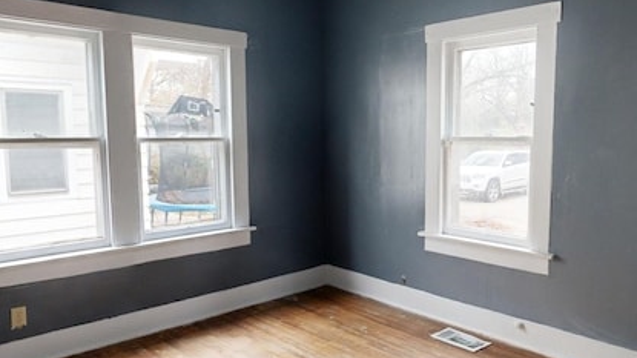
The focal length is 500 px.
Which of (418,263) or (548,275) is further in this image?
(418,263)

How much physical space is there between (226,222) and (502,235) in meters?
2.16

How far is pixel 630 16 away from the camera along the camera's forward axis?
103 inches

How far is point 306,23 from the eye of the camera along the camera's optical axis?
14.7 feet

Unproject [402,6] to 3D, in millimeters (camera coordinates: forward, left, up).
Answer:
(3876, -664, 1339)

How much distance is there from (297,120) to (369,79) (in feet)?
2.44

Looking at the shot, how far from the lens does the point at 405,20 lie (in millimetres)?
3857

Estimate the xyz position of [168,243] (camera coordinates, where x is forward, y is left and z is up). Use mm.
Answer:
(3752, 1076, -468)

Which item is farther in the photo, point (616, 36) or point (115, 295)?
point (115, 295)

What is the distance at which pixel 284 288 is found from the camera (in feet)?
14.6

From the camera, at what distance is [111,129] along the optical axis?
346cm

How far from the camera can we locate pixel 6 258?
321 centimetres

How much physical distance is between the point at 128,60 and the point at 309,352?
89.6 inches

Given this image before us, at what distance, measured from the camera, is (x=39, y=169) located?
10.8 feet

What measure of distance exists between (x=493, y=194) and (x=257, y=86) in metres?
2.07

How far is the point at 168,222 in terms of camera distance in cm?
386

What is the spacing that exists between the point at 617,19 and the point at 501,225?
4.82 feet

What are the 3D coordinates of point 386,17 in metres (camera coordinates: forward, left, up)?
(4.02, -0.55, 1.30)

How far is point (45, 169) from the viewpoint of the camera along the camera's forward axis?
10.9ft

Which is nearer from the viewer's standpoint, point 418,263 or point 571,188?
point 571,188

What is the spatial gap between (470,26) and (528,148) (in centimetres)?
93
